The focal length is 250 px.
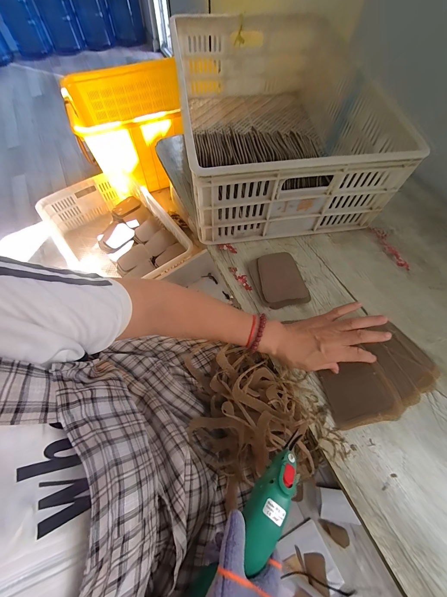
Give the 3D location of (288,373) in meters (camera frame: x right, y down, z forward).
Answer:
(0.114, 0.131, 0.437)

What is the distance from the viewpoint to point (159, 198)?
63.73 inches

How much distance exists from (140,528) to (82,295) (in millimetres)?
210

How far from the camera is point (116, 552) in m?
0.188

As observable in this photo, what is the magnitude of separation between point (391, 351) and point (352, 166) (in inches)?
12.67

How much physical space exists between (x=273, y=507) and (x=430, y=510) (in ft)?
0.844

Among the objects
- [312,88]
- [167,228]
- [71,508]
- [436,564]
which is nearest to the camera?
[71,508]

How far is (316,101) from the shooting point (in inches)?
30.56

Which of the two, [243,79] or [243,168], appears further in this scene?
[243,79]

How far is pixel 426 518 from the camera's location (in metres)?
0.352

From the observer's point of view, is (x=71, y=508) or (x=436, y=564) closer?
(x=71, y=508)

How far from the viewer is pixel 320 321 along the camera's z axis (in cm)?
38.9

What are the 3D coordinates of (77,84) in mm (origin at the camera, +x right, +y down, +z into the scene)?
(-905, -1325, 1543)

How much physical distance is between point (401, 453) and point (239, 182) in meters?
0.507

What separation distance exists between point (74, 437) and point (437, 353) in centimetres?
58.2

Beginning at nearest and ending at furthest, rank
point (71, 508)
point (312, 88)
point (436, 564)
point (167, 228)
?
point (71, 508)
point (436, 564)
point (312, 88)
point (167, 228)

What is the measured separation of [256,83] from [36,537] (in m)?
1.167

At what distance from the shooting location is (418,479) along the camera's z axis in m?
0.373

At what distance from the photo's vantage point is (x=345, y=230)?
59.2 cm

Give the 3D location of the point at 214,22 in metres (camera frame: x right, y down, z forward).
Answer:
(-0.027, -0.799, 0.722)

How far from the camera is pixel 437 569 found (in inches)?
12.94

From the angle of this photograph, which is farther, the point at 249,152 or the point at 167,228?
the point at 167,228

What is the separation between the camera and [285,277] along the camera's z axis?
1.642ft
